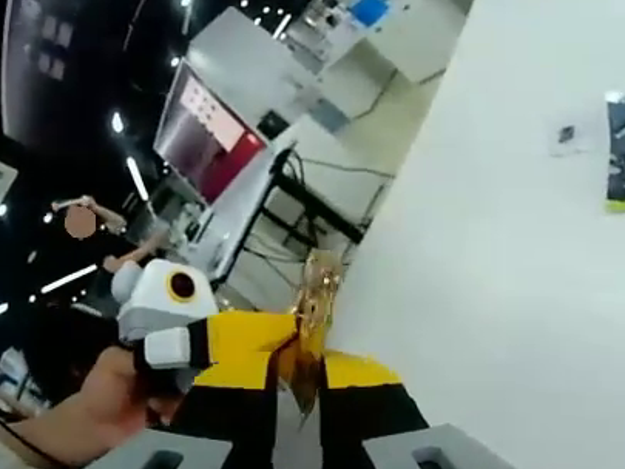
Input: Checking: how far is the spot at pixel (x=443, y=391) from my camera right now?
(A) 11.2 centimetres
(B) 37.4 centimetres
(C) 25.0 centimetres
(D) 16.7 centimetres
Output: (C) 25.0 centimetres
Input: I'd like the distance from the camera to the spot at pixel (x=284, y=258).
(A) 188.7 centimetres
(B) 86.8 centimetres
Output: (A) 188.7 centimetres
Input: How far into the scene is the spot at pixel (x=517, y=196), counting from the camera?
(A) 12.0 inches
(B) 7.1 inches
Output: (A) 12.0 inches
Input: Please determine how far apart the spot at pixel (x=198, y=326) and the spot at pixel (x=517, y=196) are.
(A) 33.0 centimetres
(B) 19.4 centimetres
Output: (A) 33.0 centimetres
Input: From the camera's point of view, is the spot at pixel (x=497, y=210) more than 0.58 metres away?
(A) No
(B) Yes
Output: (A) No
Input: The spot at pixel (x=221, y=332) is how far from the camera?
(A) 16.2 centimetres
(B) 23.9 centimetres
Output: (A) 16.2 centimetres
